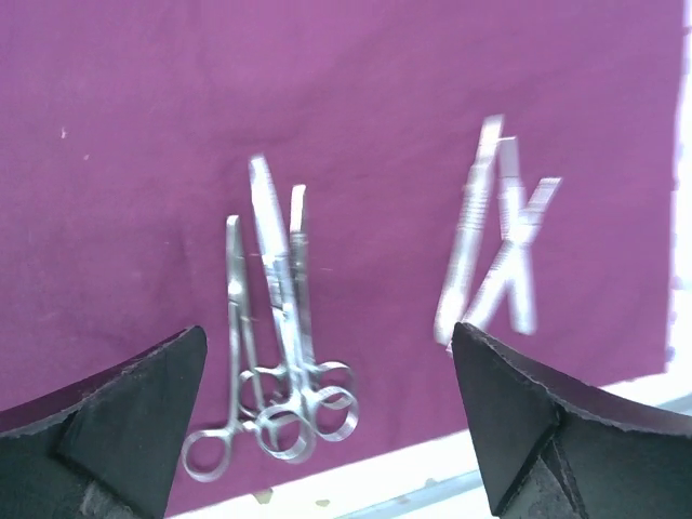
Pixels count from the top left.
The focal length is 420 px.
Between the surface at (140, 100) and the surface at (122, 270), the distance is 3 inches.
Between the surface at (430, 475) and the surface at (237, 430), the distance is 5 inches.
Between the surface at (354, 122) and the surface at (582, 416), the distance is 7 inches.
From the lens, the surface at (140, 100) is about 7 inches away.
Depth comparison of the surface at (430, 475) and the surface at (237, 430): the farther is the surface at (430, 475).
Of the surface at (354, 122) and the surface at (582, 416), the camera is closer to the surface at (582, 416).
